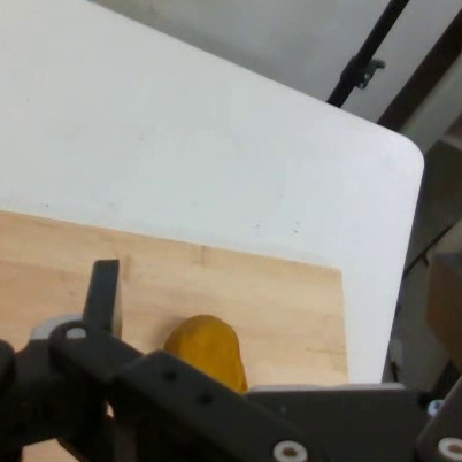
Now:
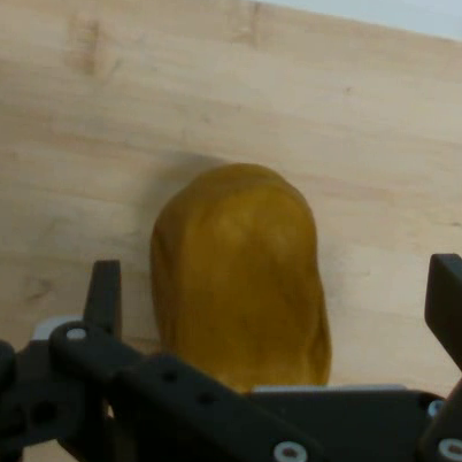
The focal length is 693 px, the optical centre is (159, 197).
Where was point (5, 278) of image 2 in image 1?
hidden
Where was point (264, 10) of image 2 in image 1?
[207, 249]
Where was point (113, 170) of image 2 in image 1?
[140, 325]
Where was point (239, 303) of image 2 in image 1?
[207, 372]
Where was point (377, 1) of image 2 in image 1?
[261, 245]
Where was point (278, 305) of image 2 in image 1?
[224, 373]
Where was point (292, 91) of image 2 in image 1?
[223, 286]
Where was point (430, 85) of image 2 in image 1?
[289, 283]
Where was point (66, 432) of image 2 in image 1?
on the gripper
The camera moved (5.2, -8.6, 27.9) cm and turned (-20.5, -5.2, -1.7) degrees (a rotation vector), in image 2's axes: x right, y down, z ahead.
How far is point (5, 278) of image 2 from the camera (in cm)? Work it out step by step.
Same point in image 1: hidden, so can't triangulate
Depth by eye ≈ 25.3 cm
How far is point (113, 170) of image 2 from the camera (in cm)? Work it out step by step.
Same point in image 1: (140, 325)
Lens distortion: small
Corrected for the turn = (140, 325) rotated by (20.5, 5.2, 1.7) degrees = (204, 75)
Parallax in y = 75 - 170 = -95 px
Pixels from centre = 75 - 197 = -122 px
Depth = (focal length * move down - pixels from centre * move ahead) / parallax = (693 * (-8.6) - (-122) * 27.9) / (-95) = (-5959.8 - (-3403.8)) / (-95) = -2556 / (-95) = 26.9 cm
